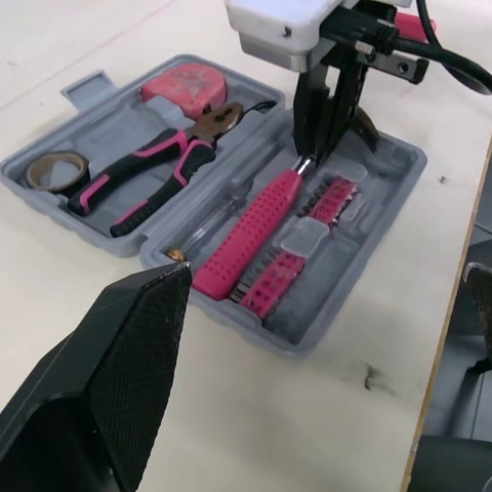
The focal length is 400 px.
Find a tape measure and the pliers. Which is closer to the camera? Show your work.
Tape measure: at (187, 80), depth ≈ 34.1 cm
Pliers: at (178, 178), depth ≈ 28.0 cm
Comparison: 28.0 < 34.1
Closer: pliers
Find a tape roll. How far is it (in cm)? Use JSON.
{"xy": [56, 167], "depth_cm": 28.5}
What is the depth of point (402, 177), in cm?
30.4
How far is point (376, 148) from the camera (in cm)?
31.7
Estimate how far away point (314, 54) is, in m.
0.19
